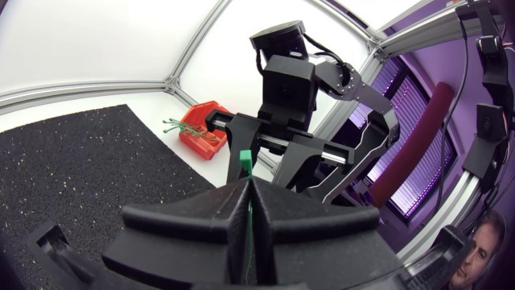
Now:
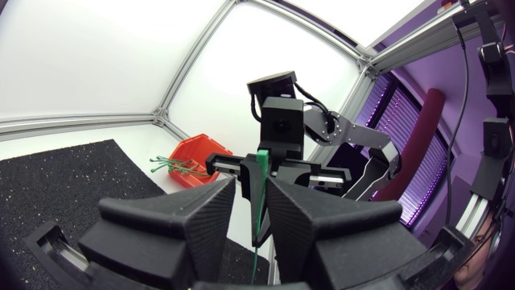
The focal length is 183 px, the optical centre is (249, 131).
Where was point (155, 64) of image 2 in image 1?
[169, 34]
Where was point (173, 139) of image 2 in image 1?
[183, 106]
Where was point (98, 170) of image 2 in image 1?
[111, 132]
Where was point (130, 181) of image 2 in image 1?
[142, 142]
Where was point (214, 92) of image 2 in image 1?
[226, 62]
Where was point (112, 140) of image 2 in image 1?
[125, 105]
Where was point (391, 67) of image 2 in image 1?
[399, 51]
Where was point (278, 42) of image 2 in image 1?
[290, 17]
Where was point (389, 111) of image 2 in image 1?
[398, 98]
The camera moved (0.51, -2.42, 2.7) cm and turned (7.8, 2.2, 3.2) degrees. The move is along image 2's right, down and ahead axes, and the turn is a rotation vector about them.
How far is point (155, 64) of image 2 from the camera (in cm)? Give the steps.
Match in image 1: (169, 34)
Lens distortion: too large to triangulate
Depth by eye ≈ 62.8 cm
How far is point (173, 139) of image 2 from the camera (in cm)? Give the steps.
Match in image 1: (183, 106)
Lens distortion: too large to triangulate
Depth by eye ≈ 78.2 cm
